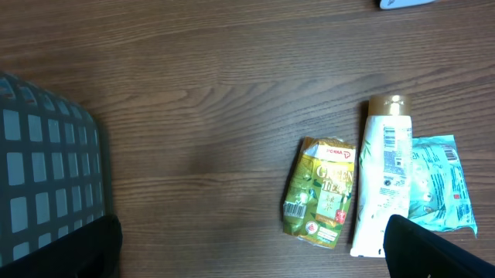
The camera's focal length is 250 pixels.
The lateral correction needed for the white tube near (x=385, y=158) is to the right.
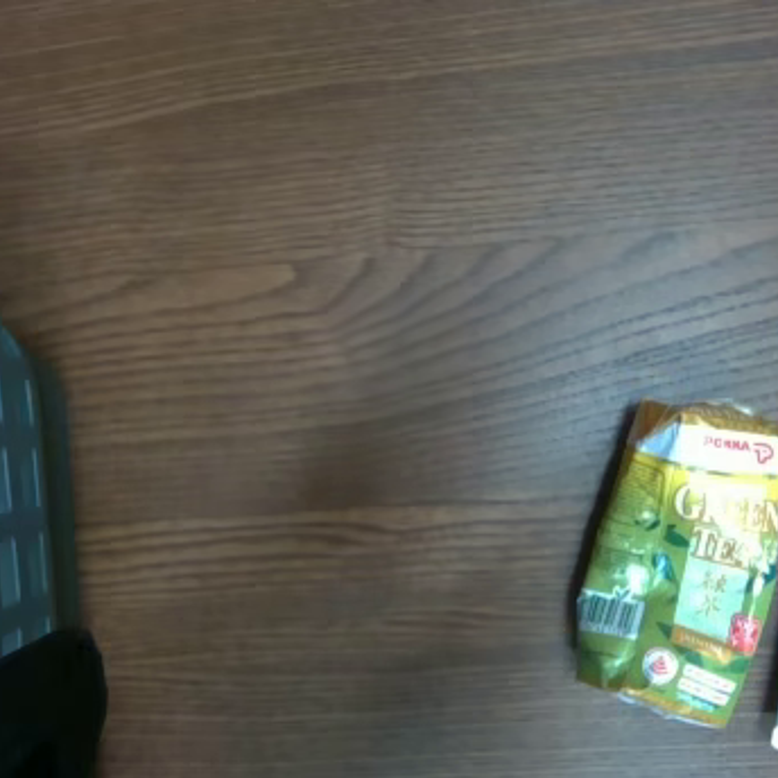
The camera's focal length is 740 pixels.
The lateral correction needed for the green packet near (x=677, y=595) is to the right.
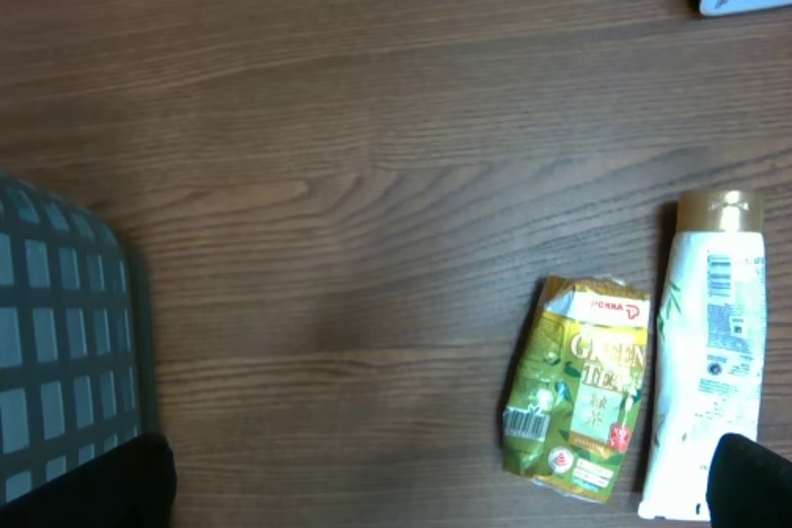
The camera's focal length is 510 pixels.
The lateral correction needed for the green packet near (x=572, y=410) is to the right.
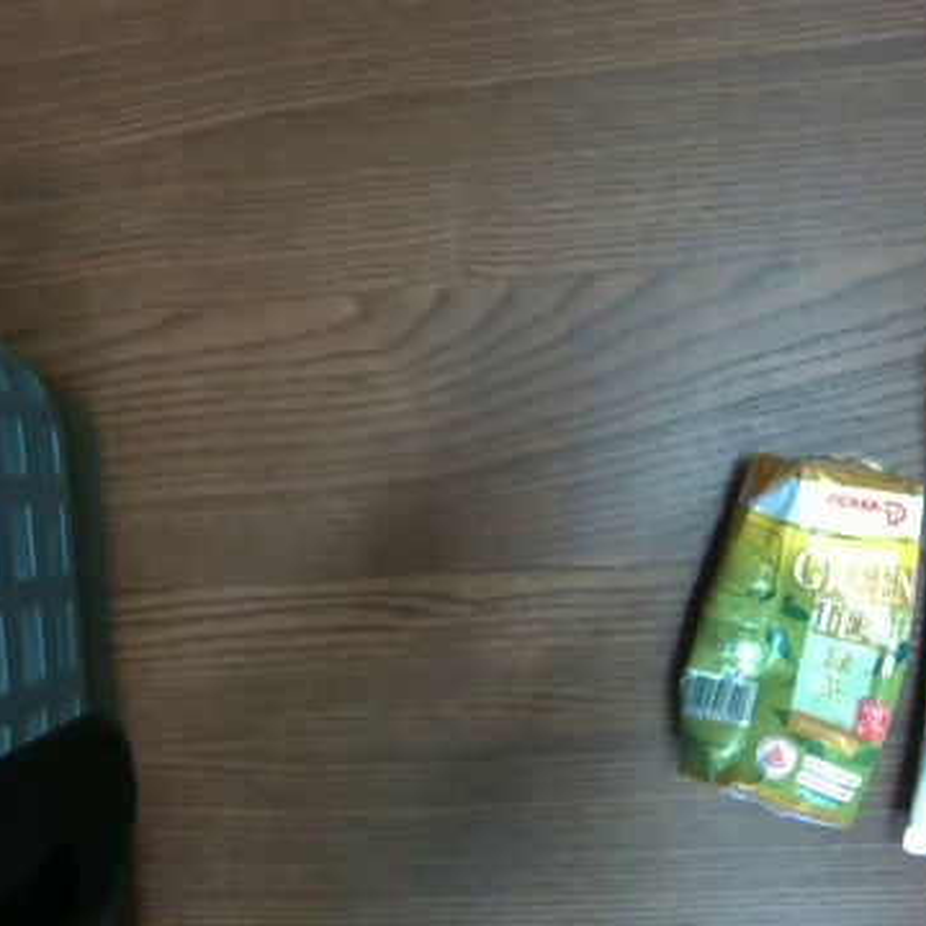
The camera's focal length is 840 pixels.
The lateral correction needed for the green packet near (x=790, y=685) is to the right.
